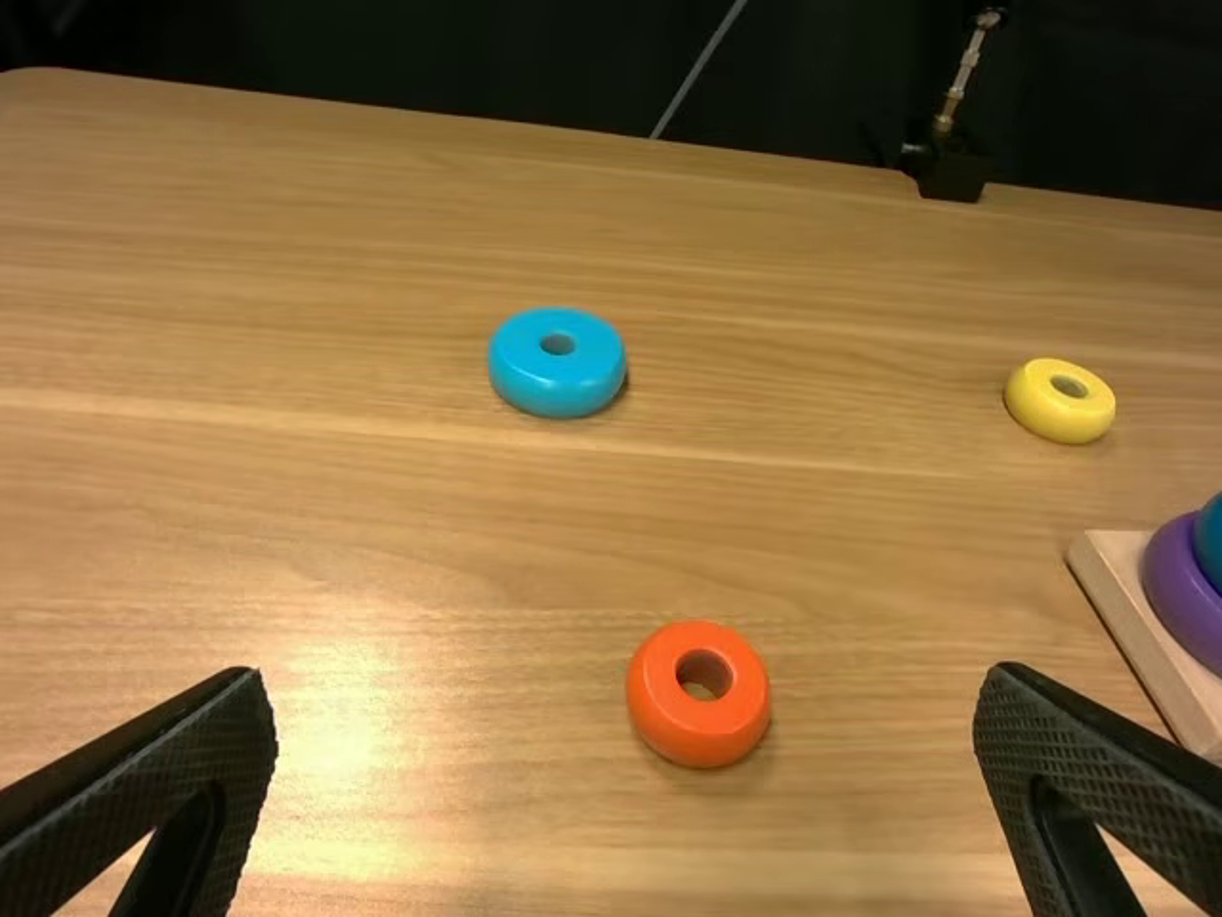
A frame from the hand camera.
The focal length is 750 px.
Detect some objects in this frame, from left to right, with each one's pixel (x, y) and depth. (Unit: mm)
1. blue ring: [548, 362], 319 mm
2. orange ring: [686, 730], 205 mm
3. black metal clamp: [946, 165], 543 mm
4. yellow ring: [1056, 400], 347 mm
5. purple ring: [1175, 585], 253 mm
6. wooden stacking base: [1188, 696], 239 mm

